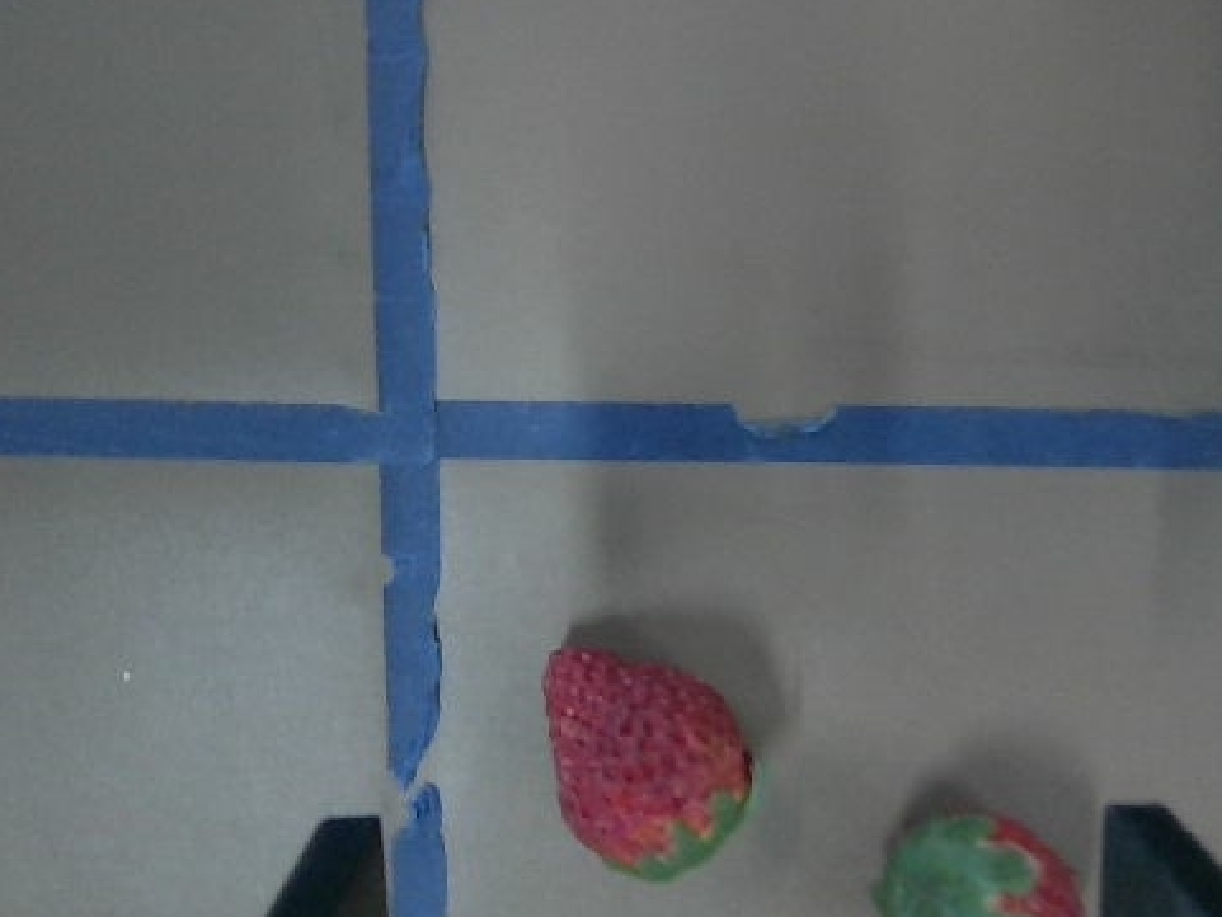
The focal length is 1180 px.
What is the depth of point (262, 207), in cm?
18.9
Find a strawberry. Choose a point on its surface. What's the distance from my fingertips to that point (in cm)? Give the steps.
Where the fingertips would meet: at (735, 840), depth ≈ 16.0 cm
Strawberry: at (651, 755), depth ≈ 18.0 cm
Ahead = object depth - fingertip depth = 18.0 - 16.0 = 2.0 cm
Right of the fingertips ≈ -1.1 cm
Down from the fingertips ≈ -0.6 cm
Distance = √(ahead² + right² + down²) = √(2.0² + (-1.1)² + (-0.6)²) = 2.4 cm
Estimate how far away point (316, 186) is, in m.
0.189
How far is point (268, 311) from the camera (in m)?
0.193
